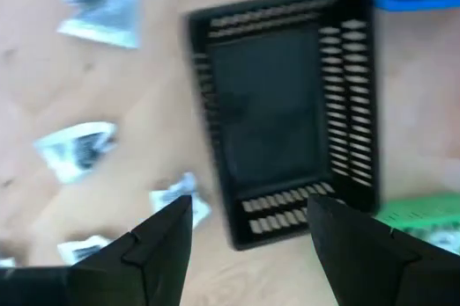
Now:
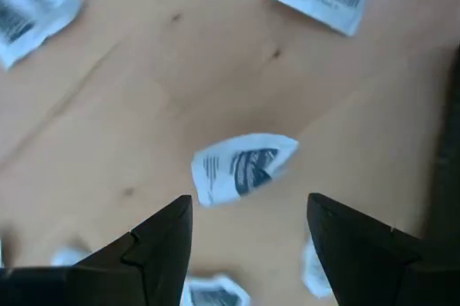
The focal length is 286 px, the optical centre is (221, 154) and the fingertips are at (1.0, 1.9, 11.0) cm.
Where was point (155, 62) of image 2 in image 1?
[3, 86]
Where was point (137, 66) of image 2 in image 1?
out of view
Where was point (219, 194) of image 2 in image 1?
[73, 171]
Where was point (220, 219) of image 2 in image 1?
[82, 190]
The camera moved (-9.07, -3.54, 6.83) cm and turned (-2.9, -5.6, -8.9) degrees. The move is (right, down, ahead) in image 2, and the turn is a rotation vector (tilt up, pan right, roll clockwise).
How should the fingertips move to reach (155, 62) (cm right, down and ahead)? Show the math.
Match in image 1: (3, 86)
Lens distortion: small
With the camera's turn undone = (3, 86) rotated by (2.9, 5.6, 8.9) degrees = (54, 46)
Parallax in x = 54 - 155 = -101 px
Pixels from centre = 54 - 221 = -167 px
Depth = (focal length * move right - pixels from centre * move ahead) / parallax = (286 * (-9.07) - (-167) * 6.83) / (-101) = (-2594.02 - (-1140.61)) / (-101) = -1453.41 / (-101) = 14.4 cm
Right of the camera = (x - centre x) * depth / focal length = (155 - 221) * 14.4 / 286 = -3.3 cm
Down from the camera = (y - centre y) * depth / focal length = (62 - 154) * 14.4 / 286 = -4.6 cm
Offset = (right, down, depth) - fingertips = (-3.3, -4.6, 14.4) - (1.0, 1.9, 11.0) = (-4.3, -6.5, 3.4) cm
Between the fingers? no
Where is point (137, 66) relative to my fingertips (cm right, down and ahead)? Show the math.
Match in image 1: out of view, so can't triangulate
Depth by eye ≈ 13.9 cm
Right of the camera = (x - centre x) * depth / focal length = (137 - 221) * 13.9 / 286 = -4.1 cm
Down from the camera = (y - centre y) * depth / focal length = (66 - 154) * 13.9 / 286 = -4.3 cm
Offset = (right, down, depth) - fingertips = (-4.1, -4.3, 13.9) - (1.0, 1.9, 11.0) = (-5.1, -6.2, 2.9) cm
Between the fingers? no
